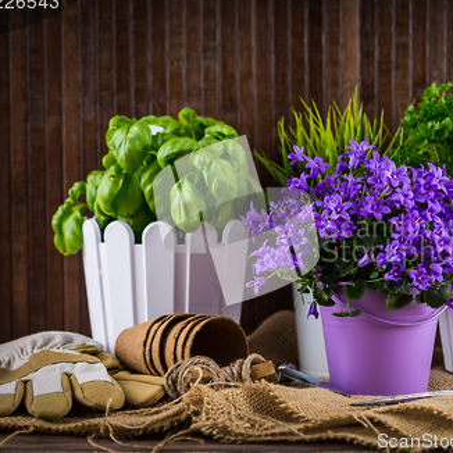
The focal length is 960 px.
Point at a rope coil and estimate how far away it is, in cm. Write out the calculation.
Position in the image: (211, 374)
Edge pixels: (164, 380), (273, 370)
Size in pixels = √((273 − 164)² + (380 − 370)²) = 109 px
Actual size ≈ 10.1 cm
Depth = focal length × actual size ÷ size in pixels = 960 × 10.1 ÷ 109 = 89.0 cm
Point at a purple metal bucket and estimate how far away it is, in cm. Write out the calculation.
Position in the image: (380, 346)
Edge pixels: (325, 341), (432, 350)
Size in pixels = √((432 − 325)² + (350 − 341)²) = 107 px
Actual size ≈ 10.2 cm
Depth = focal length × actual size ÷ size in pixels = 960 × 10.2 ÷ 107 = 91.5 cm
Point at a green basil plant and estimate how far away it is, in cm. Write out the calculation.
Position in the image: (145, 170)
Edge pixels: (53, 216), (241, 147)
Size in pixels = √((241 − 53)² + (216 − 147)²) = 200 px
Actual size ≈ 21.5 cm
Depth = focal length × actual size ÷ size in pixels = 960 × 21.5 ÷ 200 = 103.2 cm
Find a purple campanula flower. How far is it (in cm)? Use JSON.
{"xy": [391, 204], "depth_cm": 88.4}
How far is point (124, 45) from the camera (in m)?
1.21
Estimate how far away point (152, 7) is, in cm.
121.2
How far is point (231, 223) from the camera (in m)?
1.03
